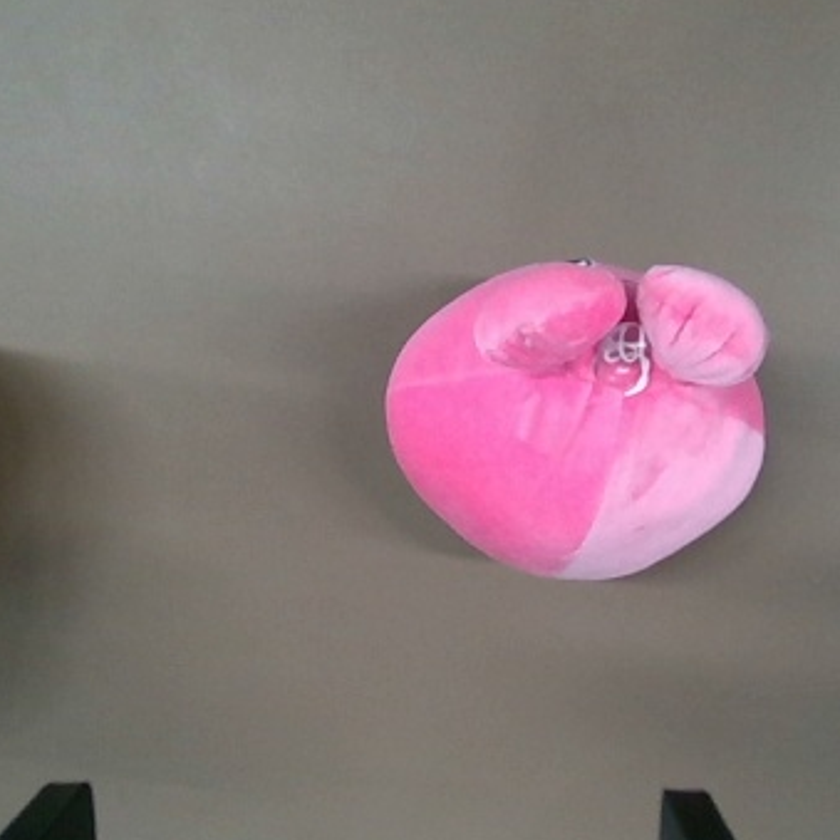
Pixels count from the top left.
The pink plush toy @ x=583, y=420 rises 19.4 centimetres from the table.
